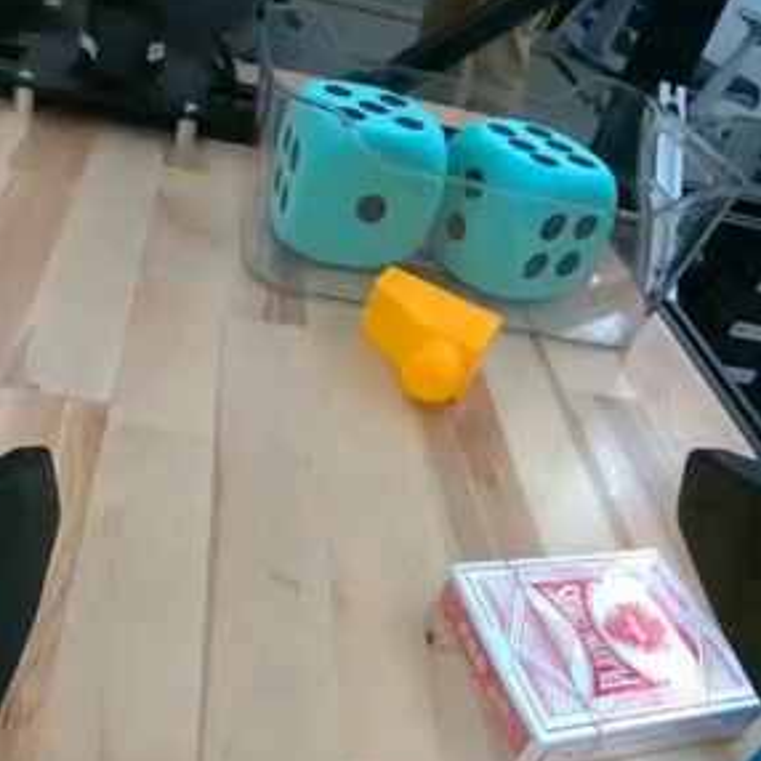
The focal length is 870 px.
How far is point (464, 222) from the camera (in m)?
0.430
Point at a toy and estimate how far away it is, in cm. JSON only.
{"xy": [429, 325], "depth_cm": 40.1}
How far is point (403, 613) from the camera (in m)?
0.300
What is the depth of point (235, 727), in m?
0.251
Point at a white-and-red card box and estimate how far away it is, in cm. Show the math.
Location: (605, 669)
Edges: (581, 557), (616, 756)
Apparent span = √((616 - 581)² + (756 - 557)²) = 202 px
True span ≈ 6.8 cm
Depth = focal length × true span / apparent span = 870 × 6.8 / 202 = 29.3 cm
